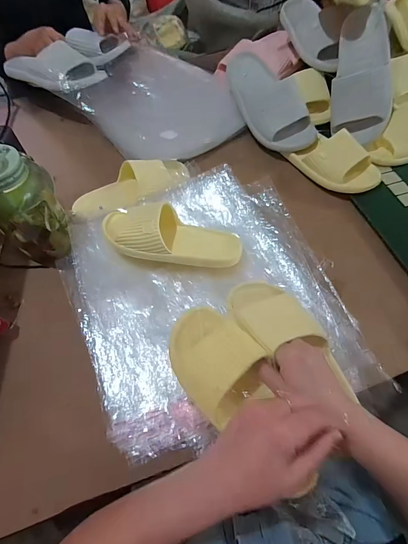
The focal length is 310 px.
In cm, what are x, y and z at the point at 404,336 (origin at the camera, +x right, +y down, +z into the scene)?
(32.5, 10.5, 51.0)

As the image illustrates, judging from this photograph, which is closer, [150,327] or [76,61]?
[150,327]

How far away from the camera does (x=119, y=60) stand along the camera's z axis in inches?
29.18

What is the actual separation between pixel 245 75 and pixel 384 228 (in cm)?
44.4

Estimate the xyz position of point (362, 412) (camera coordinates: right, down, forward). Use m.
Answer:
(0.181, 0.162, 0.357)

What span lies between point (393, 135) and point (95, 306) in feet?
2.22

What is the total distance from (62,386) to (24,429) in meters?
0.09

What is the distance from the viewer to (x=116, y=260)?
53.0cm

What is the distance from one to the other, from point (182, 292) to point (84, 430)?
1.017ft

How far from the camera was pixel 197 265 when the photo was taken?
516 mm

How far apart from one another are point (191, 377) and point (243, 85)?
63.5cm

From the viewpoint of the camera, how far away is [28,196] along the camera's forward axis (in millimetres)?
473

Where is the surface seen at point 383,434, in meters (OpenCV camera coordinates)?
(0.195, 0.177, 0.339)

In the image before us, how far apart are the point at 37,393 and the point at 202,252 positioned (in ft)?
1.19

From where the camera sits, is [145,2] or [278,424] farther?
[145,2]

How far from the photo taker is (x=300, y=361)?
1.198ft

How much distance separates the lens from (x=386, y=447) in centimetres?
32.9

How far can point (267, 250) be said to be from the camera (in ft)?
1.81

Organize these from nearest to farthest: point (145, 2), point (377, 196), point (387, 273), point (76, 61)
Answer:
1. point (387, 273)
2. point (377, 196)
3. point (76, 61)
4. point (145, 2)

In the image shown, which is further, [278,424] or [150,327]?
[150,327]

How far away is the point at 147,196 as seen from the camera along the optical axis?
1.949 ft

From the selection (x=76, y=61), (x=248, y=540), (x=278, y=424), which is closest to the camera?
(x=278, y=424)

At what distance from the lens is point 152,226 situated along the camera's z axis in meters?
0.49
